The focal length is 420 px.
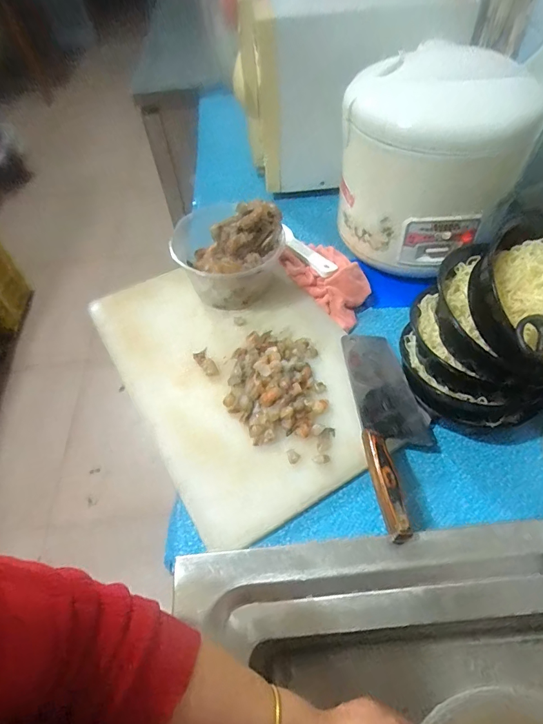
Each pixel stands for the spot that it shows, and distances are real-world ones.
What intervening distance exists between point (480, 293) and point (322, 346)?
22.7 centimetres

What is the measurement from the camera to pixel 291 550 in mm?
406

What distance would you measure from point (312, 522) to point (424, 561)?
0.402 feet

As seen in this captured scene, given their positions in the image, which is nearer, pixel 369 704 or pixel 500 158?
pixel 369 704

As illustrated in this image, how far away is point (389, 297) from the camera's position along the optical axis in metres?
0.685

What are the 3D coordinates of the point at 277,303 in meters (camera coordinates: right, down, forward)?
(0.010, -0.091, 0.659)

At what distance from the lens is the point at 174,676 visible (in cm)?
26.6

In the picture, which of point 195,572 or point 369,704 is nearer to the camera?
point 369,704

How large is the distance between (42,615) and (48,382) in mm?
1593

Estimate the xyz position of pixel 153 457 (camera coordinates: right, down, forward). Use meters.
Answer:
(-0.356, 0.288, 1.284)

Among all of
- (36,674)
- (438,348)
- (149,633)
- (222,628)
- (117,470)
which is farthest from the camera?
(117,470)

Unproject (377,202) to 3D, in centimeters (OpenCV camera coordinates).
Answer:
(15.5, -23.3, 62.2)

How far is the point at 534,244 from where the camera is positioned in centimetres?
43.0

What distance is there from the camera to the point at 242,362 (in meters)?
0.576

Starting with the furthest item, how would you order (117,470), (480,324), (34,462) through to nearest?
(34,462) > (117,470) > (480,324)

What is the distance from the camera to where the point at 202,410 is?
0.548 metres

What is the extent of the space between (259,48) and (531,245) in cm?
56.2

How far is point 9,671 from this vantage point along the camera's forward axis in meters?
0.209

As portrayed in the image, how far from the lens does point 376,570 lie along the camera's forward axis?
39.4cm

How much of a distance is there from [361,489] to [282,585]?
149 millimetres

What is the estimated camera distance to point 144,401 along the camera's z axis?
58.0 cm

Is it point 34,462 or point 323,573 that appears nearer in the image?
point 323,573

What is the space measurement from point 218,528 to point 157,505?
91.0cm
